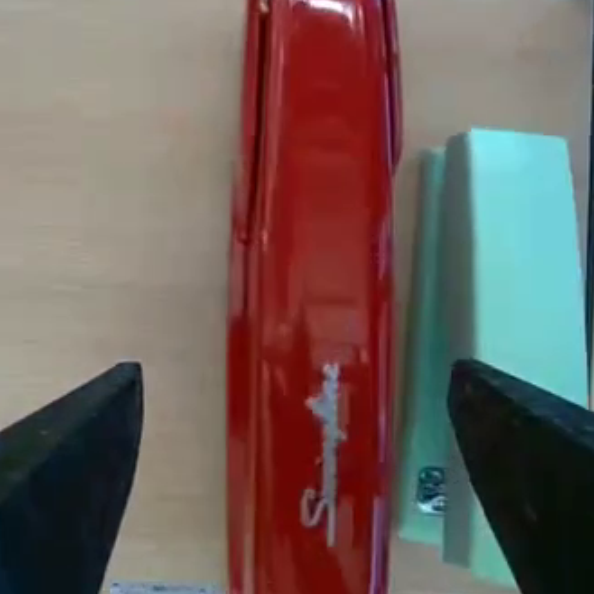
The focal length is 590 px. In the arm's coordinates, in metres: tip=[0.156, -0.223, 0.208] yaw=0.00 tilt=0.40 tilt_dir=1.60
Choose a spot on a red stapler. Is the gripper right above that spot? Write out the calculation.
Red stapler: at (309, 334)
Spot straight below the gripper: (300, 370)
Error right in the image ≈ 0.002 m
Error up in the image ≈ 0.008 m
Image right, in the arm's axes = (cos(yaw), sin(yaw)) = (cos(0.00), sin(0.00)) = (1.000, 0.000)
Image up, in the arm's axes = (-sin(yaw), cos(yaw)) = (0.000, 1.000)
Move = error right · image right + error up · image up = 0.002 · (1.000, 0.000) + 0.008 · (0.000, 1.000) = (0.002, 0.008) m
Target = tip + move = (0.156, -0.223) + (0.002, 0.008) = (0.158, -0.215) m
Distance to move = √(0.002² + 0.008²) = 0.008 m
Lined up (within 0.02 m)? 0.008 < 0.02, so yes
